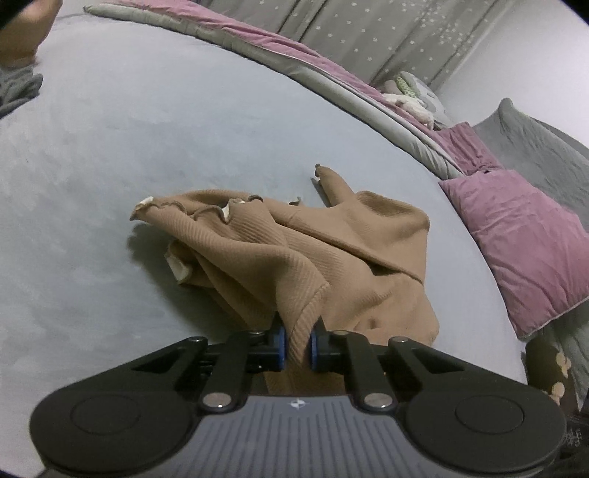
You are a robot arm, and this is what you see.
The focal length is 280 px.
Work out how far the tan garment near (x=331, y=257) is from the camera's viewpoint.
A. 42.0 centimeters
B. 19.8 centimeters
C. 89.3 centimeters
B
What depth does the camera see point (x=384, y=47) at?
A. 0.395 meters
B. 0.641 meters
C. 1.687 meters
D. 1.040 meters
C
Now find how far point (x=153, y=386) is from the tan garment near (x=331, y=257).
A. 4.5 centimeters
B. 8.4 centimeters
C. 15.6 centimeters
C
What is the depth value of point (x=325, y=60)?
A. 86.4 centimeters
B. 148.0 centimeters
A
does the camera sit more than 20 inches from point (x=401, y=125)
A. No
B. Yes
B
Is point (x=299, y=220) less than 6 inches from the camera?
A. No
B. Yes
A
